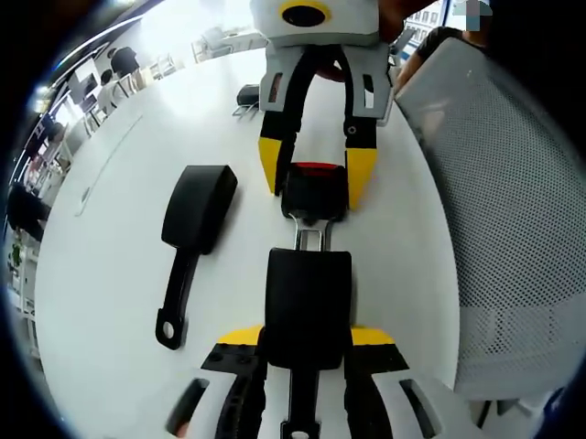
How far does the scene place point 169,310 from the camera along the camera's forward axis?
119 mm

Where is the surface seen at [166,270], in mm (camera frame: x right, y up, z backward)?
(-120, -33, -139)

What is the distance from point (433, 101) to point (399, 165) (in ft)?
0.48

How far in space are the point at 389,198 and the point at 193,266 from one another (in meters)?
0.18

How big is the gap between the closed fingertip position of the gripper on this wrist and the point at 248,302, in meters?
0.04

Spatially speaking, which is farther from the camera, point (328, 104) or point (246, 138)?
point (328, 104)

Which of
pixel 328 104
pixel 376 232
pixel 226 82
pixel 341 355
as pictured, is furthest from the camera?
pixel 226 82

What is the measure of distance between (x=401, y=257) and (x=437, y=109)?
0.749 feet

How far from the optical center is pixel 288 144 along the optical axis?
0.468ft

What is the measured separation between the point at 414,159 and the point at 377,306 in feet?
0.55

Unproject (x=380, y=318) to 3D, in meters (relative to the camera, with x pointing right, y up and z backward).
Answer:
(0.057, -0.063, -0.124)

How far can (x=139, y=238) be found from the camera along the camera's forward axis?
5.99 inches

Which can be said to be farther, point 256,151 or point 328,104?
point 328,104

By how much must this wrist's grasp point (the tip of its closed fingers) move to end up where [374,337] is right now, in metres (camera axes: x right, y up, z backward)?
(0.033, 0.006, 0.032)

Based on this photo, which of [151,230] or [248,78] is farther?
[248,78]

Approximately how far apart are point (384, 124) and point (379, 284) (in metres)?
0.12

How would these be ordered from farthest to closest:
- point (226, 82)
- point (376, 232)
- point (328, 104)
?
point (226, 82) > point (328, 104) > point (376, 232)

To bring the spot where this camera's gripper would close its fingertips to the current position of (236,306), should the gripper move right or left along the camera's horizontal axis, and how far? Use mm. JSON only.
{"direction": "left", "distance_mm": 51}

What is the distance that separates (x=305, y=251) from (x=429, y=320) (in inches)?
4.63

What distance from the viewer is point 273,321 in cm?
9.7

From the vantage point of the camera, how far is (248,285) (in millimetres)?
135

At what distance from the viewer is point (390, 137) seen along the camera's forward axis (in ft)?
0.66

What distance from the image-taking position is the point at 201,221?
0.426 feet

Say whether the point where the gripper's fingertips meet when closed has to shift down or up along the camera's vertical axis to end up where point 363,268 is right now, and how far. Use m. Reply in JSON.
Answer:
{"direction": "up", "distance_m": 0.032}

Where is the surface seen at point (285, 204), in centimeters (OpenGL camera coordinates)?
(-1.2, 2.1, -14.4)

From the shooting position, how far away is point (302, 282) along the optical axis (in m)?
0.10

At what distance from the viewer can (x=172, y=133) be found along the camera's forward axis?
0.22 m
